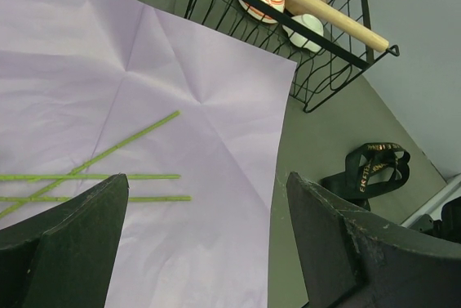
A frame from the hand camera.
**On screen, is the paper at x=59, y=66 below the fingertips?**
No.

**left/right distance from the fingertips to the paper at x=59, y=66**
21.3 centimetres left.

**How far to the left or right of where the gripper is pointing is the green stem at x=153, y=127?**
7.7 centimetres left.

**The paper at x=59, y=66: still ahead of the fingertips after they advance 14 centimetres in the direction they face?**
Yes.

